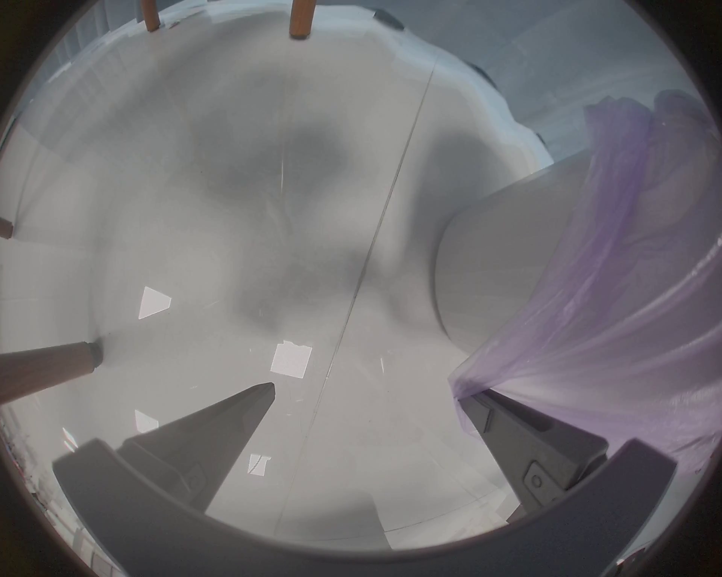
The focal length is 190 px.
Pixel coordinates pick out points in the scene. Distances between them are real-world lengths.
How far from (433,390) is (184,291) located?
26.0 centimetres

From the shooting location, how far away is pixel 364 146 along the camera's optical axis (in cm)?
17.5

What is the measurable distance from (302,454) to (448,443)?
0.186 m

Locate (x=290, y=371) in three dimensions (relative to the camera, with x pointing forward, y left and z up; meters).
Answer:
(0.150, 0.059, -0.068)

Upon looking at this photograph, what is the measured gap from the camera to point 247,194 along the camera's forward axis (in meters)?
0.140

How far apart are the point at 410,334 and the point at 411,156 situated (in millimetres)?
199

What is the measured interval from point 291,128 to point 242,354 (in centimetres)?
21.2

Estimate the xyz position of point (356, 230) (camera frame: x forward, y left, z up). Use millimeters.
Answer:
(172, 4, 54)

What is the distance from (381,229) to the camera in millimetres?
179

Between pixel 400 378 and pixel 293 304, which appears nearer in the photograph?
pixel 293 304

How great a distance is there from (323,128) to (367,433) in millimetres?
312

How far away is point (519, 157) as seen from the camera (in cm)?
28.3

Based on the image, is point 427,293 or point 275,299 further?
point 427,293

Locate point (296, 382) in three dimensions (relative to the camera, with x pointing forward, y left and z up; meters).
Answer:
(0.151, 0.055, -0.079)

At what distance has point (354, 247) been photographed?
0.171 m

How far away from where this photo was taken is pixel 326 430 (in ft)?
0.517

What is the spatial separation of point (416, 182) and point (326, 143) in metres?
0.104

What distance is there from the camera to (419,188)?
0.195m

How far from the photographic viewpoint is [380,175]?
180 mm

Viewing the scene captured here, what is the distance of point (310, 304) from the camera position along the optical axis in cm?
15.9
